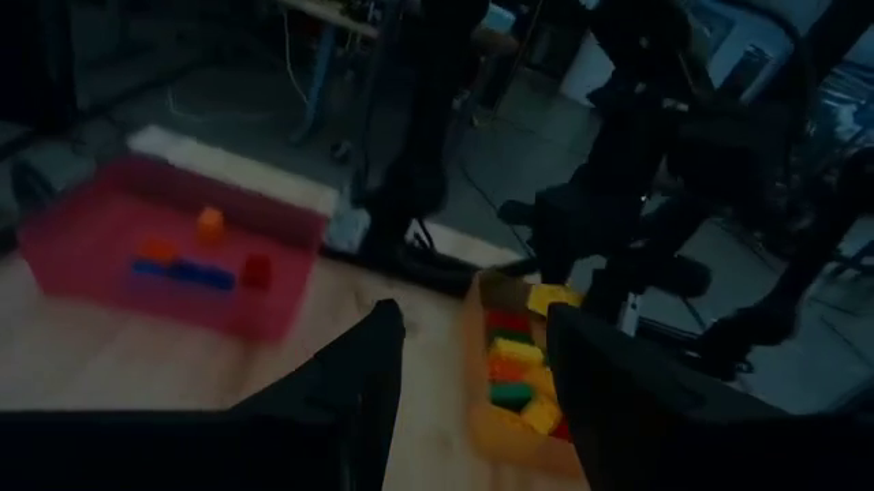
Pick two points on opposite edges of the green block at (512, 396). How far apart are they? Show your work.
Actual size ≈ 5.1 cm
Edges: (490, 396), (533, 396)
Size in pixels = 533 - 490 = 43 px
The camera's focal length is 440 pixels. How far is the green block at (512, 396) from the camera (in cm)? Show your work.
Depth = focal length · actual size / size in pixels = 440 · 5.1 / 43 = 52.2 cm
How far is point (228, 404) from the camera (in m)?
0.404
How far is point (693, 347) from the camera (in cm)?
75.7
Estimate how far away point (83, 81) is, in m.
2.336
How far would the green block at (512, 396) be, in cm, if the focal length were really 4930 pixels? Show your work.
Depth = focal length · actual size / size in pixels = 4930 · 5.1 / 43 = 584.7 cm
